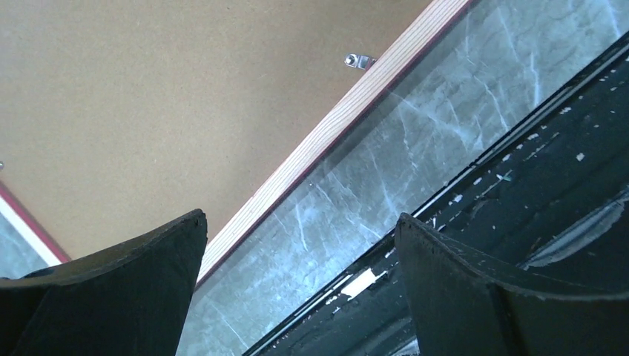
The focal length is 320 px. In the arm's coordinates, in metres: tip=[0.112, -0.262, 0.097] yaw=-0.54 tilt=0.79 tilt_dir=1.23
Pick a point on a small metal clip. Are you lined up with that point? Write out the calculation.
Small metal clip: at (357, 61)
Going straight down, the gripper lands at: (330, 189)
Error right in the picture ≈ 0.018 m
Error up in the picture ≈ 0.089 m
Picture right, in the arm's axes = (cos(yaw), sin(yaw)) = (cos(-0.54), sin(-0.54)) = (0.858, -0.514)
Picture up, in the arm's axes = (-sin(yaw), cos(yaw)) = (0.514, 0.858)
Move = error right · picture right + error up · picture up = 0.018 · (0.858, -0.514) + 0.089 · (0.514, 0.858) = (0.061, 0.067) m
Target = tip + move = (0.112, -0.262) + (0.061, 0.067) = (0.173, -0.195) m
Length of the move = √(0.061² + 0.067²) = 0.091 m
Lined up (within 0.02 m)? 0.091 ≥ 0.02, so no
